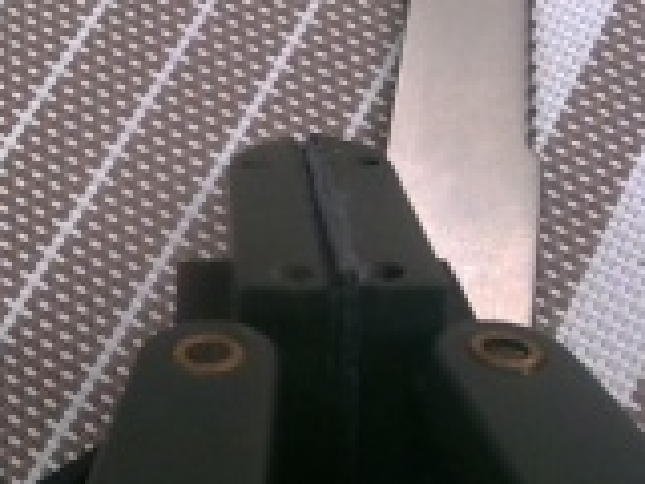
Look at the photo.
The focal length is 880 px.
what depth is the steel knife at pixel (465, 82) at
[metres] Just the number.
0.119

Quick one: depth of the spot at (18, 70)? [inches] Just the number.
4.4

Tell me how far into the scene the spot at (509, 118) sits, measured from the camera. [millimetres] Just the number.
120

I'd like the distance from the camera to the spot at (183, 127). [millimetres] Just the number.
114

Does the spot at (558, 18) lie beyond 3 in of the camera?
Yes.

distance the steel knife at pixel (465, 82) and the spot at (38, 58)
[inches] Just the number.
2.3

